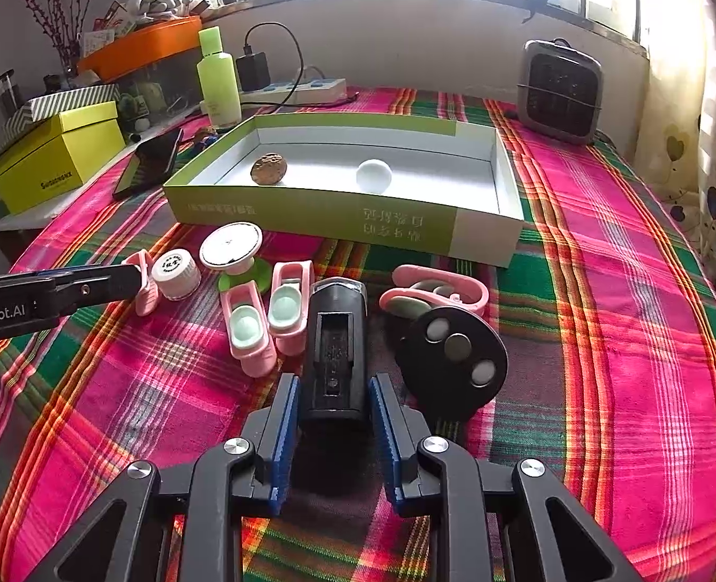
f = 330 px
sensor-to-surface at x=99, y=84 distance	395 millimeters
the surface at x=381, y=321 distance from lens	157 millimeters
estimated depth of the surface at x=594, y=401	118 millimeters
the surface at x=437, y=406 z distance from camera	120 millimeters
